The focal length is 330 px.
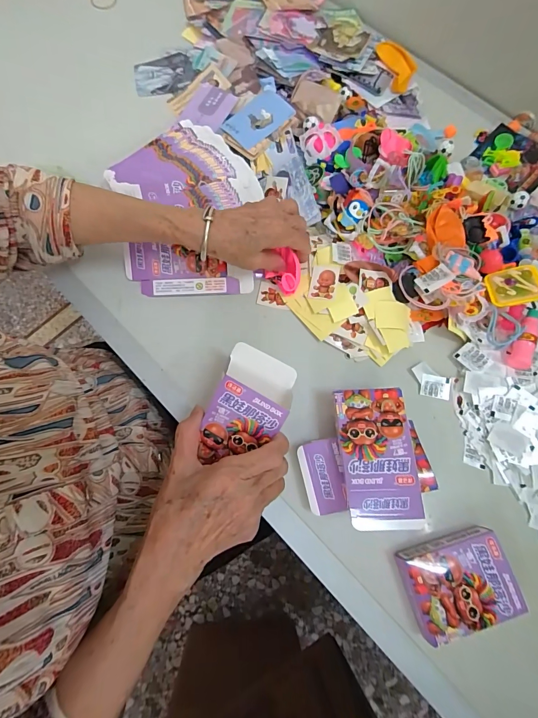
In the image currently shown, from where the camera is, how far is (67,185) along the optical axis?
0.287 meters

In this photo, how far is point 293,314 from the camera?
38.7 centimetres

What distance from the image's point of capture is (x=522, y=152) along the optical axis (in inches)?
18.22

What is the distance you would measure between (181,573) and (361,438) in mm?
184

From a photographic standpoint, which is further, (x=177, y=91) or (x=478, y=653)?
(x=177, y=91)

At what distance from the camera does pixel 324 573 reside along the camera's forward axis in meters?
0.331

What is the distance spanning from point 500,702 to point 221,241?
0.479m

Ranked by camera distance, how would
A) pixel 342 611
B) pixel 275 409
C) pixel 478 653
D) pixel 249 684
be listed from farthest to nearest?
pixel 342 611
pixel 249 684
pixel 478 653
pixel 275 409

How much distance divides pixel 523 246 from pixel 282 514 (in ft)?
1.345

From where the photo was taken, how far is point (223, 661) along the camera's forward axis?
2.353ft

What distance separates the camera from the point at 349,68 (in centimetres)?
45.3

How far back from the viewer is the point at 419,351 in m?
0.389

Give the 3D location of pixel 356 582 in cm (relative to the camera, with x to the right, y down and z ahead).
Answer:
(8.0, 20.8, 33.3)

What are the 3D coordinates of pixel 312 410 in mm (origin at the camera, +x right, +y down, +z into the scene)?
(45, 54, 369)

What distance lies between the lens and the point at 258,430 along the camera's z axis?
0.301 m

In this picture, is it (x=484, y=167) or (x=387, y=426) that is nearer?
(x=387, y=426)

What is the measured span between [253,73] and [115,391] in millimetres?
471

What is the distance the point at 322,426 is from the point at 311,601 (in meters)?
0.751

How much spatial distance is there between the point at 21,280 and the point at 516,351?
127.8cm

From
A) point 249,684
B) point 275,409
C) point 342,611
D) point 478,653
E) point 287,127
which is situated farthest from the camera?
point 342,611

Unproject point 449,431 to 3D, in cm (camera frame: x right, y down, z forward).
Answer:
(19.1, 7.5, 37.2)

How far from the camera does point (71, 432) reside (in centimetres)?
26.8

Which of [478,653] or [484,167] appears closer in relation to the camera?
[478,653]
